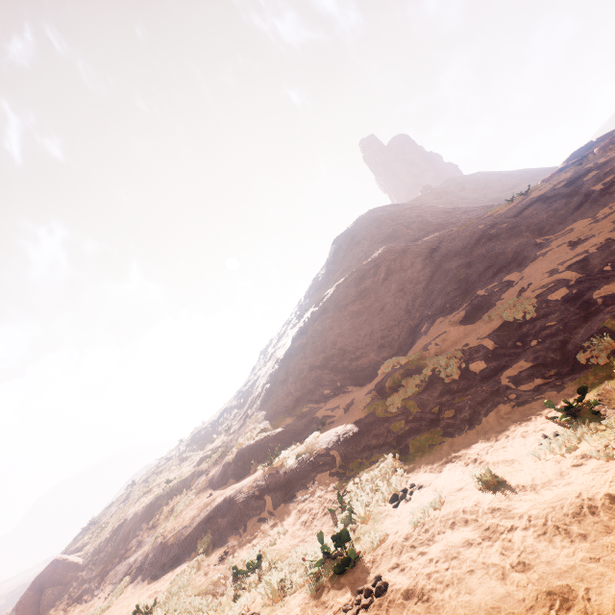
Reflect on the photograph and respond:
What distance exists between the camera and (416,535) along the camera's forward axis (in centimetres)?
530

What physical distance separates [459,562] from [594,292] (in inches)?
308

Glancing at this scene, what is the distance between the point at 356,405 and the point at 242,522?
5.86 metres

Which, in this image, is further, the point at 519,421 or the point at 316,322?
the point at 316,322

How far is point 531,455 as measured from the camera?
537 cm

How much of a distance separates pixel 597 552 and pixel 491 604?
1.20 metres

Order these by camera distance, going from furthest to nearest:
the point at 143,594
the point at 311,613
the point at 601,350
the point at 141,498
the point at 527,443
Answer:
1. the point at 141,498
2. the point at 143,594
3. the point at 601,350
4. the point at 527,443
5. the point at 311,613

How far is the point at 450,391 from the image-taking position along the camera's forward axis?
30.5 feet

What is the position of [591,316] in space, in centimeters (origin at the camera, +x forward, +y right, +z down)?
(762, 704, 23)

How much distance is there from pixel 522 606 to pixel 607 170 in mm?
16730

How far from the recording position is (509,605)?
3131 millimetres

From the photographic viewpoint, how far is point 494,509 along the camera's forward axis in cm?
474

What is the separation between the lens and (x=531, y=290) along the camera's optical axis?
9.91 metres

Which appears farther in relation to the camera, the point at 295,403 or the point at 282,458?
the point at 295,403

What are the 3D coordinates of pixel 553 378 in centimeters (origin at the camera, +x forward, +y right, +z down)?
(721, 578, 166)

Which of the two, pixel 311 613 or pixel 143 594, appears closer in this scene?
pixel 311 613

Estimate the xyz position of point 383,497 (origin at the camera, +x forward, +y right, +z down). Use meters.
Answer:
(7.38, 1.83, 4.56)

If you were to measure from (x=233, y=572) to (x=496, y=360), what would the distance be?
9.25m

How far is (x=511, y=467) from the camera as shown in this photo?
18.3ft

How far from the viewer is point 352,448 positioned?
10172 millimetres

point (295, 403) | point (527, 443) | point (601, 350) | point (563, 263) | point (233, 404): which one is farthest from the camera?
point (233, 404)

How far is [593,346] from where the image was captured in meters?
6.95

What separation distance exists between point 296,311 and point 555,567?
35494 mm
